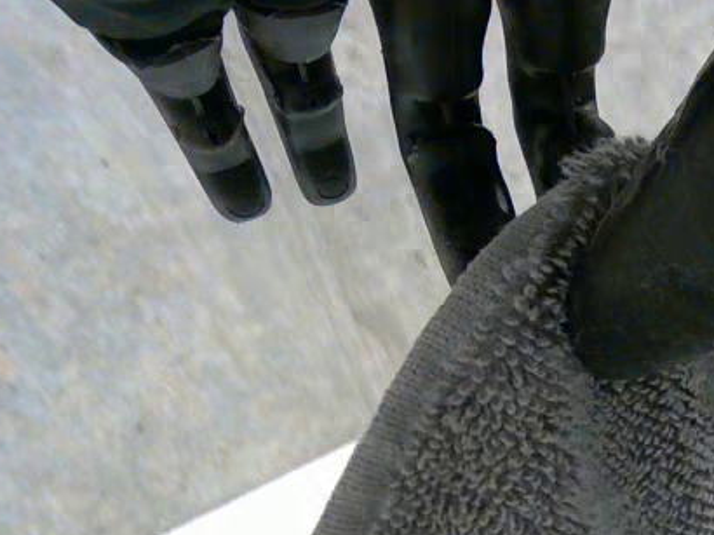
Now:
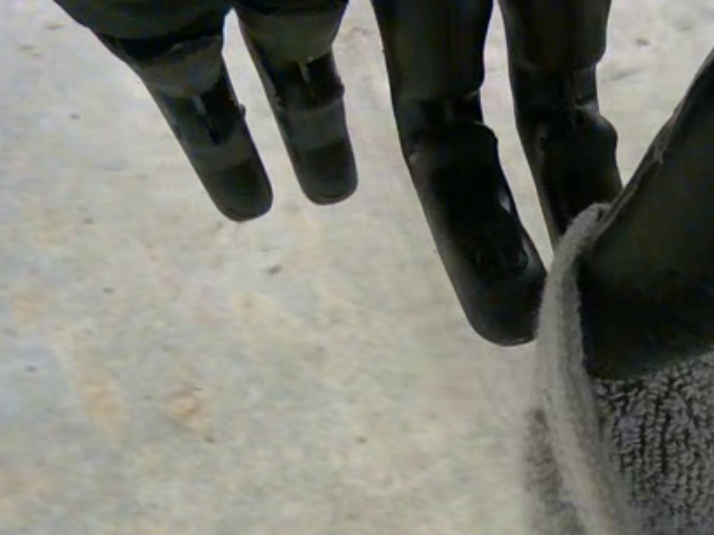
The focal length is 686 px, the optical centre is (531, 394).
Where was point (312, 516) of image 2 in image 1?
[44, 232]
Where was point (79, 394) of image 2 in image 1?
out of view
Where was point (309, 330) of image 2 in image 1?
[42, 25]
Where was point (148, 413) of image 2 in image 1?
out of view
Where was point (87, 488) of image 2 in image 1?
out of view
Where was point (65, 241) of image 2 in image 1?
out of view
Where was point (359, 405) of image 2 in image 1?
[104, 124]
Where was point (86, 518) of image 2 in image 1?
out of view
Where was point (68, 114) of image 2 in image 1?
out of view
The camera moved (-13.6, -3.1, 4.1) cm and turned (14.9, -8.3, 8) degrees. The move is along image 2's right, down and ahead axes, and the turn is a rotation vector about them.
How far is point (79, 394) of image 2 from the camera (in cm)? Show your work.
Match in image 1: out of view, so can't triangulate
Depth ≈ 53.6 cm
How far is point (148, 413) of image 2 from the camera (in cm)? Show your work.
Match in image 1: out of view, so can't triangulate
Depth ≈ 55.1 cm
